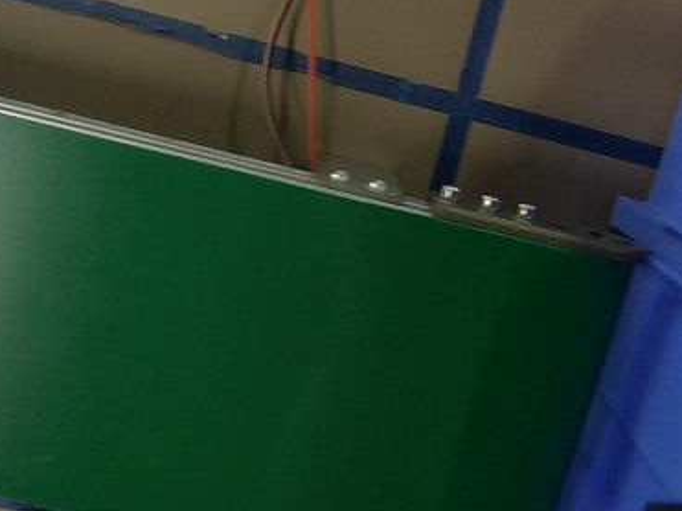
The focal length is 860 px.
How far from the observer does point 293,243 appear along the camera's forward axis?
1.023ft

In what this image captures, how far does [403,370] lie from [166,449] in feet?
0.32

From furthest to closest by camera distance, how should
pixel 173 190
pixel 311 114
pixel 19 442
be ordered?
1. pixel 311 114
2. pixel 19 442
3. pixel 173 190

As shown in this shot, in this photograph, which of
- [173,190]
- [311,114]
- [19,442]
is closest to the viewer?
[173,190]

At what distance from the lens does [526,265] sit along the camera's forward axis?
0.31 metres

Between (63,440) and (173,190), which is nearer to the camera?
(173,190)

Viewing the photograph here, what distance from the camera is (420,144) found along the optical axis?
0.37 meters

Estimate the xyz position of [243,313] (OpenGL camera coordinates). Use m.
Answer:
(-0.036, -0.022, -0.319)

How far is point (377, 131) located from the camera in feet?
1.22

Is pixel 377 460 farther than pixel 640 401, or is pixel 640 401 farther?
pixel 377 460

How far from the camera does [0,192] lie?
1.009ft

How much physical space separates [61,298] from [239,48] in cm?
12.9

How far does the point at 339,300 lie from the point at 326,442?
0.184ft

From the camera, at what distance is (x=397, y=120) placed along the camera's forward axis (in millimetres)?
370

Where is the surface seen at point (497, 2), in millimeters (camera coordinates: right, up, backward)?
(66, 107, -359)

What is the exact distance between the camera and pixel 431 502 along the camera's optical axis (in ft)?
1.10

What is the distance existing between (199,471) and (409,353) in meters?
0.09

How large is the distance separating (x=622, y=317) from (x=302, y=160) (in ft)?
0.48

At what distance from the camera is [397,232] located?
0.31 metres

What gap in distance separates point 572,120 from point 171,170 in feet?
0.58

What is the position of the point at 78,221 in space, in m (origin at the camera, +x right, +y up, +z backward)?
(-0.097, 0.012, -0.311)

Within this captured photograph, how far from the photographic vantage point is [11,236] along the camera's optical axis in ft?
1.02

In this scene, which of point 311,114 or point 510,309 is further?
point 311,114
